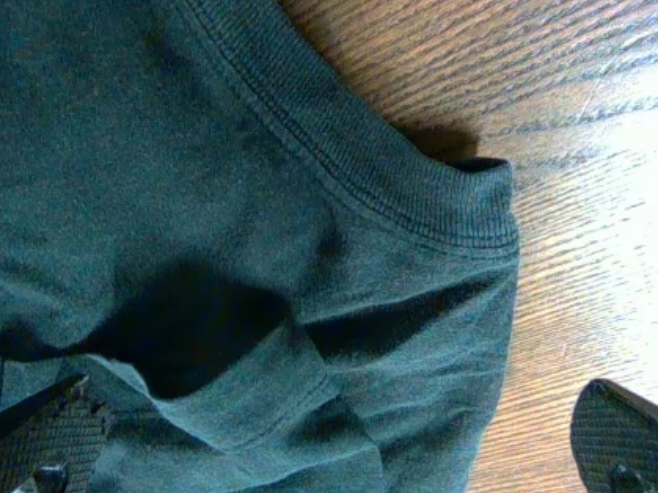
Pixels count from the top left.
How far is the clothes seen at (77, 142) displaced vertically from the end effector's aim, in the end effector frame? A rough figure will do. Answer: 0.03 meters up in the wrist view.
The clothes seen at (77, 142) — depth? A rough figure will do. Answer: It's roughly 0.14 meters from the lens.
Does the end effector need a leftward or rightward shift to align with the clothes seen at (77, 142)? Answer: Easy: left.
